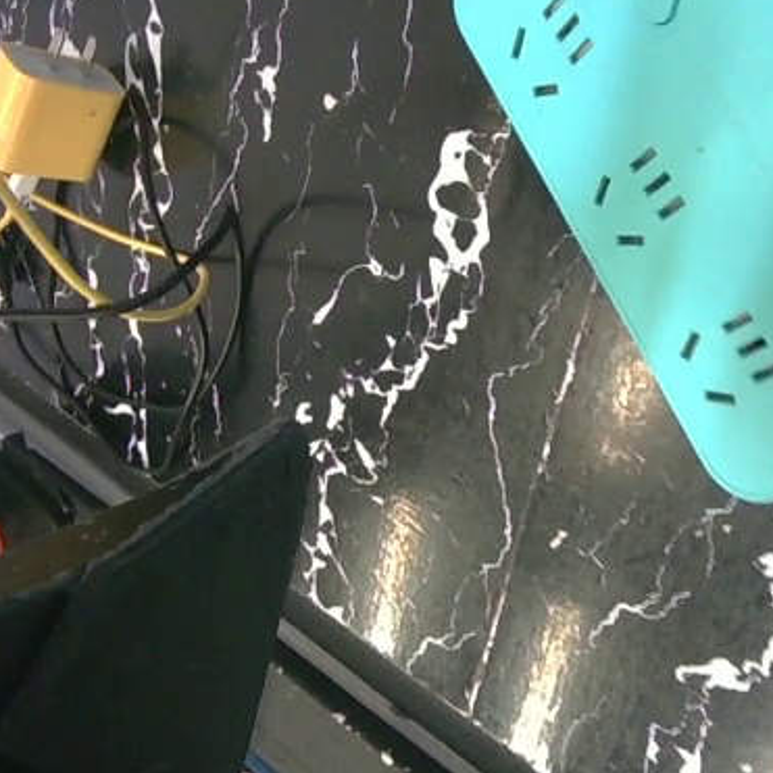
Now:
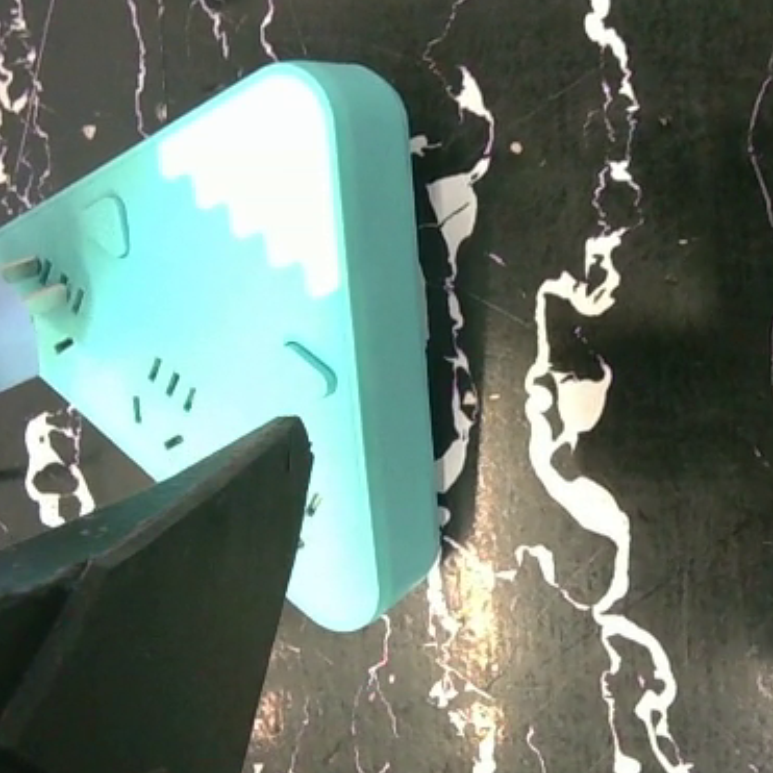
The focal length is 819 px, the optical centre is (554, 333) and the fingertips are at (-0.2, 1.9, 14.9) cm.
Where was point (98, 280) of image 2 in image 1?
[617, 38]
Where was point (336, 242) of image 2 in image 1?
out of view
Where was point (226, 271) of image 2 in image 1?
out of view
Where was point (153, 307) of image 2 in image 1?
[671, 94]
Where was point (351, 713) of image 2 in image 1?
[671, 536]
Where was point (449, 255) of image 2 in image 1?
out of view
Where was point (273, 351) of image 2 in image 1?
out of view
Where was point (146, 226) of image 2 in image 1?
[706, 0]
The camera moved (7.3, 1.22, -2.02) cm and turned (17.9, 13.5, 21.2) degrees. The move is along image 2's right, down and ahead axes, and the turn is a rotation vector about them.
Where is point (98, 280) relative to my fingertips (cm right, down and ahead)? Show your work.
In image 1: (617, 38)
Lens distortion: small
With the camera's turn undone = (617, 38) rotated by (-17.9, -13.5, -21.2) degrees = (366, 330)
Disparity in x = 366 - 98 = 268 px
Pixels from centre = 366 - 554 = -188 px
Depth = (focal length · move right - pixels from centre · move ahead) / disparity = (819 · 7.3 - (-188) · (-2.02)) / 268 = (5978.7 - 379.76) / 268 = 5598.94 / 268 = 20.9 cm
Right of the camera = (x - centre x) · depth / focal length = (98 - 554) · 20.9 / 819 = -11.6 cm
Down from the camera = (y - centre y) · depth / focal length = (280 - 333) · 20.9 / 819 = -1.4 cm
Offset = (right, down, depth) - fingertips = (-11.6, -1.4, 20.9) - (-0.2, 1.9, 14.9) = (-11.4, -3.3, 6.0) cm
Would closing now pinch that exact spot? no
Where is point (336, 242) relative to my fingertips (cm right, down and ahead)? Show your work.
In image 1: out of view, so can't triangulate
Estimated depth ≈ 17.9 cm
Right of the camera = (x - centre x) · depth / focal length = (336 - 554) · 17.9 / 819 = -4.8 cm
Down from the camera = (y - centre y) · depth / focal length = (242 - 333) · 17.9 / 819 = -2.0 cm
Offset = (right, down, depth) - fingertips = (-4.8, -2.0, 17.9) - (-0.2, 1.9, 14.9) = (-4.6, -3.9, 3.0) cm
Would closing now pinch that exact spot? no
